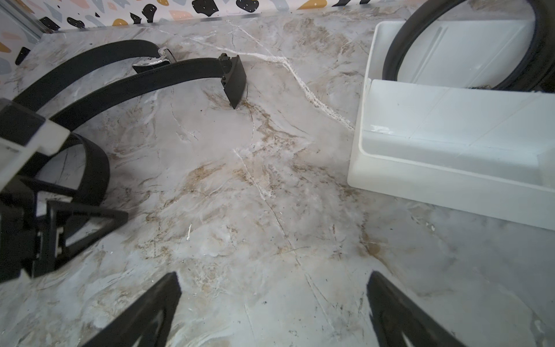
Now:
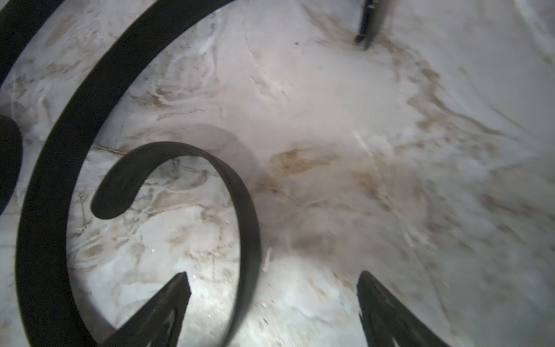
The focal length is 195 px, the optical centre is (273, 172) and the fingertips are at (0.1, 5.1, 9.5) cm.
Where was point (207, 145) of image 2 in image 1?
[150, 175]
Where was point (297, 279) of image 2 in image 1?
[206, 237]
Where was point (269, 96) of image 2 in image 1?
[187, 140]
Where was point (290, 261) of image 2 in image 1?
[202, 228]
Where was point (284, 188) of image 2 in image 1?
[197, 188]
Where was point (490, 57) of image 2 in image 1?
[289, 104]
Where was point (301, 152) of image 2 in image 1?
[206, 166]
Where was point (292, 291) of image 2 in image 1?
[204, 245]
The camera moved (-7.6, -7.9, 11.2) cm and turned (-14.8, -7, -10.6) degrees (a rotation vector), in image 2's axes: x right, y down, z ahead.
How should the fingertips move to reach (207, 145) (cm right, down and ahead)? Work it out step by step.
Same point in image 1: (150, 175)
Lens distortion: small
Without the rotation = (150, 175) rotated by (14.8, 7, 10.6) degrees = (183, 105)
Shift in y = 105 - 145 = -40 px
Pixels from centre = 105 - 172 = -67 px
Depth = (focal length * move down - pixels from centre * move ahead) / shift = (195 * (-7.9) - (-67) * 11.2) / (-40) = (-1540.5 - (-750.4)) / (-40) = -790.1 / (-40) = 19.8 cm
Right of the camera: about -6.6 cm
Down from the camera: about -2.6 cm
From the fingertips = (right, down, depth) - fingertips = (-6.6, -2.6, 19.8) - (0.1, 5.1, 9.5) = (-6.7, -7.7, 10.3) cm
Between the fingers? no
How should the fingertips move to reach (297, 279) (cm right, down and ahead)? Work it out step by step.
Same point in image 1: (206, 237)
Lens distortion: small
Without the rotation = (206, 237) rotated by (14.8, 7, 10.6) degrees = (228, 173)
Shift in y = 173 - 279 = -106 px
Pixels from centre = 173 - 172 = 1 px
Depth = (focal length * move down - pixels from centre * move ahead) / shift = (195 * (-7.9) - 1 * 11.2) / (-106) = (-1540.5 - 11.2) / (-106) = -1551.7 / (-106) = 14.6 cm
Right of the camera: about 1.8 cm
Down from the camera: about 7.5 cm
From the fingertips = (right, down, depth) - fingertips = (1.8, 7.5, 14.6) - (0.1, 5.1, 9.5) = (1.7, 2.4, 5.1) cm
Between the fingers? no
